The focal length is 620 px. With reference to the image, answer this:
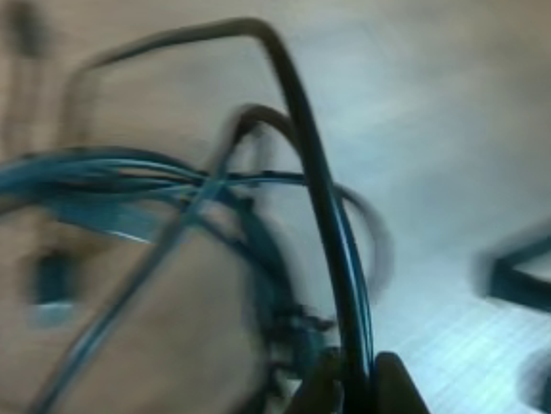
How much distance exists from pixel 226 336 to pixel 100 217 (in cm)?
7.5

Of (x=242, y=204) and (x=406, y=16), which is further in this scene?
(x=406, y=16)

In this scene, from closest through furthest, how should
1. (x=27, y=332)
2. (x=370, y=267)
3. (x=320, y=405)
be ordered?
(x=320, y=405), (x=27, y=332), (x=370, y=267)

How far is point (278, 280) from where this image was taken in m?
0.290

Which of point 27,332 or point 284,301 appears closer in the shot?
point 27,332

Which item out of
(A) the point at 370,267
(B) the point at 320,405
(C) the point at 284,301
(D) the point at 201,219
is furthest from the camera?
(A) the point at 370,267

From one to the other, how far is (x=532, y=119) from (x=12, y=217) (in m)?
0.300

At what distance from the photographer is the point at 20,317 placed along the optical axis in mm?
238

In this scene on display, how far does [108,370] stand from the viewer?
0.254 m

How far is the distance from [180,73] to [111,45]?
0.029 meters

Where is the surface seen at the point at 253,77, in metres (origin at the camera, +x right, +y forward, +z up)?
(-0.009, 0.280, 0.058)

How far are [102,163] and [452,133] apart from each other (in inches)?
7.57

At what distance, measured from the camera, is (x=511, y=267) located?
0.665 ft

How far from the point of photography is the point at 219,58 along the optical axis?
272 millimetres

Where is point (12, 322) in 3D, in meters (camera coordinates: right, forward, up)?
(-0.091, 0.237, -0.040)

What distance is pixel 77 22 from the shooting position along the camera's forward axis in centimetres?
24.3

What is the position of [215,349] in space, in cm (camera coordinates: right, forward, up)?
(-2.4, 27.6, -6.0)

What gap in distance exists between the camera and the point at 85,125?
246mm

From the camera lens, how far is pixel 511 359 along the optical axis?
37.4 cm

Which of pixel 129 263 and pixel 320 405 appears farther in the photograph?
pixel 129 263

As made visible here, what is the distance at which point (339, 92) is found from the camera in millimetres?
303

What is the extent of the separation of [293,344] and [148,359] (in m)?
0.067

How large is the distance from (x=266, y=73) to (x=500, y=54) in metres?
0.165
